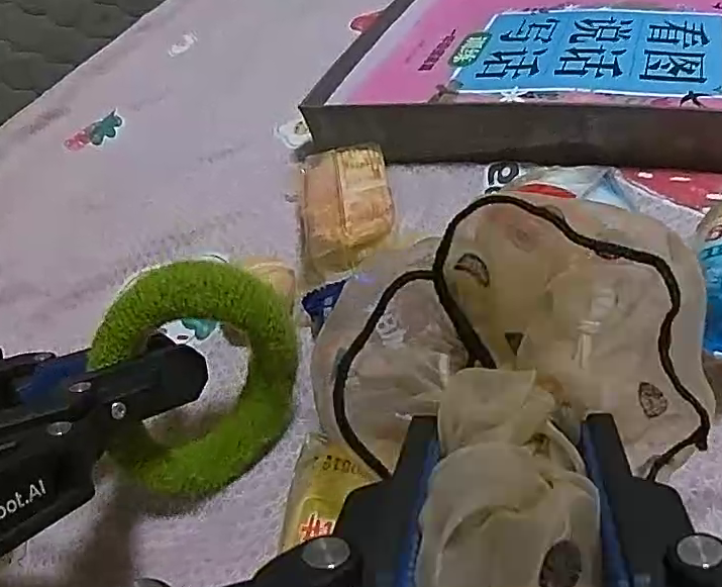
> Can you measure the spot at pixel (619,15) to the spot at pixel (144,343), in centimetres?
Approximately 36.1 centimetres
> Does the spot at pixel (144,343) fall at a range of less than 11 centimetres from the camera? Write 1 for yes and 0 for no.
0
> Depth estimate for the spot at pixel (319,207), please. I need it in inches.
Approximately 10.5 inches
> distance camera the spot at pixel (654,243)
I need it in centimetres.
Approximately 11.4 centimetres
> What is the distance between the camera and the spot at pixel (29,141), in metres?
Approximately 0.504 metres
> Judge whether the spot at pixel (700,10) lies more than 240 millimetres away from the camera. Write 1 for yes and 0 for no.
1
